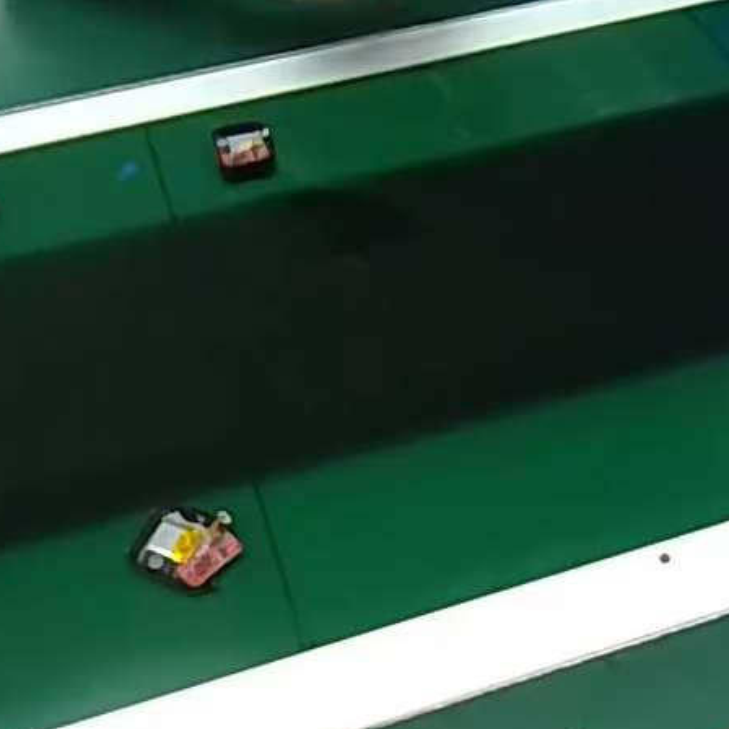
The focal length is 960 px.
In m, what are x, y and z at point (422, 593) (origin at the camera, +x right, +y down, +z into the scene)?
(0.027, 0.107, 0.440)

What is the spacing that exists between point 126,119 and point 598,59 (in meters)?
0.333

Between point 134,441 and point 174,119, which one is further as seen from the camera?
point 134,441

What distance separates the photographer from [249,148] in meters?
0.632

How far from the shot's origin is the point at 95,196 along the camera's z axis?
0.622m

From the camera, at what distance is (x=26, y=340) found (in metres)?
0.881

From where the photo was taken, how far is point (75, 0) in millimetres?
863

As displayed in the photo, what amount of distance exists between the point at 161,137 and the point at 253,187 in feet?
0.255

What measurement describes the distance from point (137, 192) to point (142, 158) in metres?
0.030

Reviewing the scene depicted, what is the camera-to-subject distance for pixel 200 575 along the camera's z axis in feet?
1.422

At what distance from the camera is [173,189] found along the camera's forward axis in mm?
625

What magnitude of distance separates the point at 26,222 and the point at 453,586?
37.4 centimetres

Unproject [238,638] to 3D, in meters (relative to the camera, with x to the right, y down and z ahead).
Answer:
(-0.057, 0.125, 0.429)

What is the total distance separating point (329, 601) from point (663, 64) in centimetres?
45.5

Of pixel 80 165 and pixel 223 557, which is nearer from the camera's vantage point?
pixel 223 557

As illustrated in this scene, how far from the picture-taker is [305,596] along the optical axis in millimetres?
438

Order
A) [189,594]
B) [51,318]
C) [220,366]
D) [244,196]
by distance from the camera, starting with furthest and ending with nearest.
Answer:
[220,366]
[51,318]
[244,196]
[189,594]

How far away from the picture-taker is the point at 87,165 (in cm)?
63.6

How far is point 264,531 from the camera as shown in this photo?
0.457 metres

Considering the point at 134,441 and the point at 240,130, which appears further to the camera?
the point at 134,441

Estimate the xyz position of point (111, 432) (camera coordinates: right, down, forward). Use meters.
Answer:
(-0.249, 0.067, 0.936)

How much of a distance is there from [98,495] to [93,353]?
15.1cm

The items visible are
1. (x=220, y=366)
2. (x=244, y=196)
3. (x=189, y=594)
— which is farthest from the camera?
(x=220, y=366)
